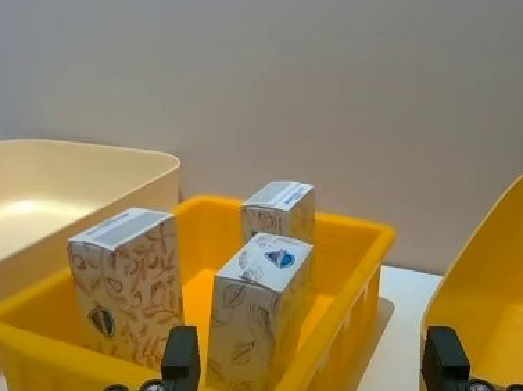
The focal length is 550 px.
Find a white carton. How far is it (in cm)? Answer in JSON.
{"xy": [125, 259], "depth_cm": 30.8}
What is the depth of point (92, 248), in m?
0.302
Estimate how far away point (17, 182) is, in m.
0.635
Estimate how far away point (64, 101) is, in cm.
61.1
